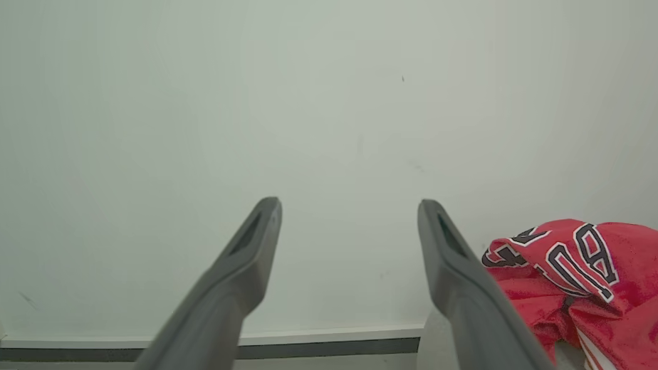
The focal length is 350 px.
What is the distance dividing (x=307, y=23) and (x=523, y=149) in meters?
0.444

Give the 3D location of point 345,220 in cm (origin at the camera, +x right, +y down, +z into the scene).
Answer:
(3.3, 7.2, 69.3)

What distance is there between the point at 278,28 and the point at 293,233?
379 millimetres

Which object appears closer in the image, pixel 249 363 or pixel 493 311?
pixel 493 311

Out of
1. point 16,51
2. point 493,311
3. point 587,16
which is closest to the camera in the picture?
point 493,311

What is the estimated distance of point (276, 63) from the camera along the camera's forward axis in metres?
0.615

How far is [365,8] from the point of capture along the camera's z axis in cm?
57.3

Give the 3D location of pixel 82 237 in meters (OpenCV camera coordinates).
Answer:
(-0.517, 0.110, 0.758)

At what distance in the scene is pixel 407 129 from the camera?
62.6 centimetres

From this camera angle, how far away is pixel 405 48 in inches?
22.98

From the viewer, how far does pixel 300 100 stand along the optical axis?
630 mm

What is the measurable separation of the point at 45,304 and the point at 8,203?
24.5 cm

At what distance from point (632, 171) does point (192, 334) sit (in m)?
0.797

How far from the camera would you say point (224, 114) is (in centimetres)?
65.2

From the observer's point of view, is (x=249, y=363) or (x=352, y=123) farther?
(x=249, y=363)

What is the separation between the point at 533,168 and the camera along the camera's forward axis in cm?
62.1

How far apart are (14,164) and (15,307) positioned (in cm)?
35.9

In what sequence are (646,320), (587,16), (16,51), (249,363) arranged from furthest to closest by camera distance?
1. (249,363)
2. (16,51)
3. (587,16)
4. (646,320)

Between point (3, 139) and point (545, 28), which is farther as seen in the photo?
point (3, 139)

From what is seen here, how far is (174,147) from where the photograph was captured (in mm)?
680

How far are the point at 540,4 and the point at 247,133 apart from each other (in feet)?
1.791

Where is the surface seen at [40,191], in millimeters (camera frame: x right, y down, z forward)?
(-586, 12, 734)

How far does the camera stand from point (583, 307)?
0.895 feet
